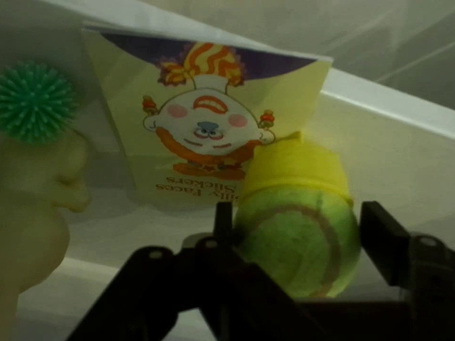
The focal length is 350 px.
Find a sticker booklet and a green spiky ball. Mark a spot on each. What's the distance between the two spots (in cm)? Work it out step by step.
Sticker booklet: pixel (206, 99), depth: about 16.7 cm
Green spiky ball: pixel (33, 106), depth: about 15.7 cm
Offset across the image: about 7.7 cm
Depth offset = 16.7 - 15.7 = 1.0 cm
Total distance = sqrt(offset across the image^2 + depth offset^2) = sqrt(7.7^2 + 1.0^2) = 7.8 cm
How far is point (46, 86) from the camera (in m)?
0.161
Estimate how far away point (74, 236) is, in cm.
38.4
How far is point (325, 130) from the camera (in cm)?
18.0
